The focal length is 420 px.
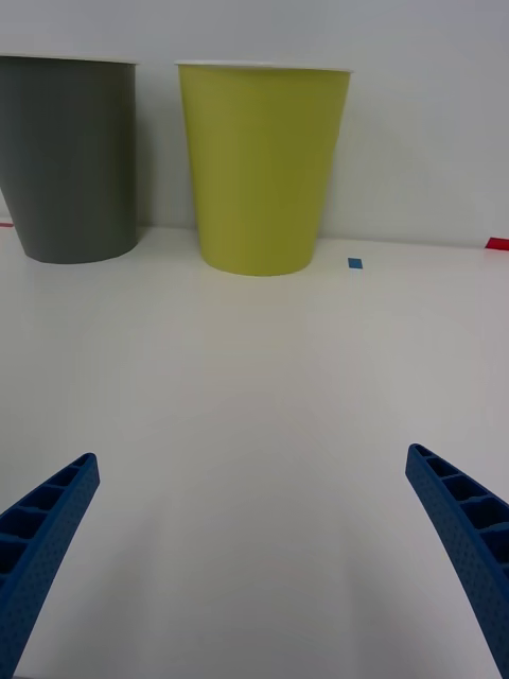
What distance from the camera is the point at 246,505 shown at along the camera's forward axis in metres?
0.25

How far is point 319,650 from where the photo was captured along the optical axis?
188mm

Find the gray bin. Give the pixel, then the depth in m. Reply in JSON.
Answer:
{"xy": [72, 160], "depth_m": 0.483}

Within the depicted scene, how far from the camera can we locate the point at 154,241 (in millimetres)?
638

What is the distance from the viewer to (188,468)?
274mm

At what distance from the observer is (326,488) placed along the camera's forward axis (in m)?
0.26

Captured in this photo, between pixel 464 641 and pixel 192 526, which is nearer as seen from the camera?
pixel 464 641

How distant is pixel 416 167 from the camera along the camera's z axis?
0.62 m

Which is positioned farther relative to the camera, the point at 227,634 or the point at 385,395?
the point at 385,395

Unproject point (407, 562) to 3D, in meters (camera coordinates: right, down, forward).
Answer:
(0.085, 0.122, 0.225)

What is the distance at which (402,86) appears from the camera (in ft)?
1.85

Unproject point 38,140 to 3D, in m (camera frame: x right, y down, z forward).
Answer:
(-0.240, -0.224, 0.461)

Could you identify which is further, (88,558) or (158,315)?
(158,315)

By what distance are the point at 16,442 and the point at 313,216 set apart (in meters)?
0.41

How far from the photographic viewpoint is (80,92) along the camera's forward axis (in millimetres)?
447

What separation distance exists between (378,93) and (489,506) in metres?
0.61

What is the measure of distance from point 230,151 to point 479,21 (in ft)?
1.22

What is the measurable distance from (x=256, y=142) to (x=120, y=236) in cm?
23.6
